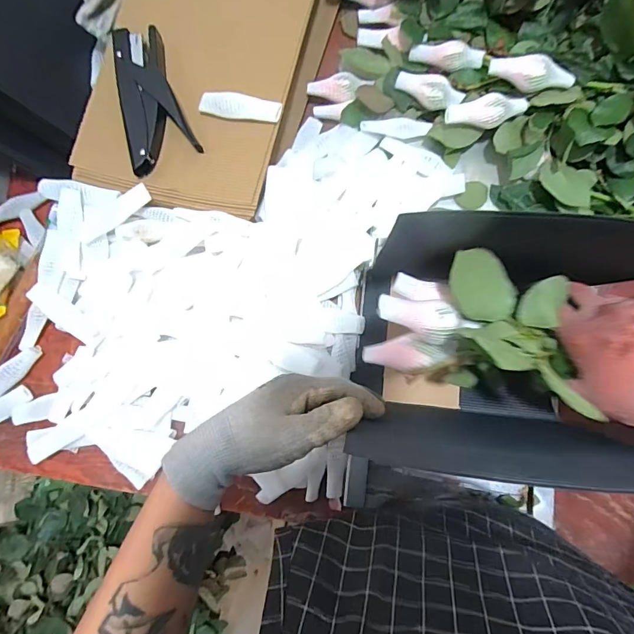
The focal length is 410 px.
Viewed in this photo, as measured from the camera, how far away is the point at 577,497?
1.497 feet

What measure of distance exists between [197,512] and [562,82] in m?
0.530

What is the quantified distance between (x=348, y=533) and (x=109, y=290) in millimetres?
359

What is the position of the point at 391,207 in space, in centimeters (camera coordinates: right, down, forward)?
(8.3, -12.1, 44.7)

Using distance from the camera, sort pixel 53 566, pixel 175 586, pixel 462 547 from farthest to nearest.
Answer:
pixel 53 566, pixel 175 586, pixel 462 547

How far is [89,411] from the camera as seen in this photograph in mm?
450

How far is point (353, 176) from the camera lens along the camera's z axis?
1.503 ft

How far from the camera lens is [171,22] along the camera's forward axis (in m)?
0.462

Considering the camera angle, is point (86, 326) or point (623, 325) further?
point (86, 326)

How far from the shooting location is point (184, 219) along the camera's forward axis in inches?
17.03

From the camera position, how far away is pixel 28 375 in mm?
490

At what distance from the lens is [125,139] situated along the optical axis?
1.413 feet

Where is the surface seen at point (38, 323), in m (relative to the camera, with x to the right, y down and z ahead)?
(-0.332, 0.008, 0.485)

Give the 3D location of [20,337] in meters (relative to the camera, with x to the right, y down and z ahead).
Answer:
(-0.361, 0.025, 0.495)

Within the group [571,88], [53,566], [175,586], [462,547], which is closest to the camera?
[462,547]

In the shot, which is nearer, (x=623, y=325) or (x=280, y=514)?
(x=623, y=325)

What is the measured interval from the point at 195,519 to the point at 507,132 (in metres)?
0.483

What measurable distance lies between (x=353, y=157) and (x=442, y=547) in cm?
39.2

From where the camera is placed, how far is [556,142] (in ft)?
1.419

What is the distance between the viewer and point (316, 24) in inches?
19.95

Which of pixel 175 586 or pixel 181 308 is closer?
pixel 175 586

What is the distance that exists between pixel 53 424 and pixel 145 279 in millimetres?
199
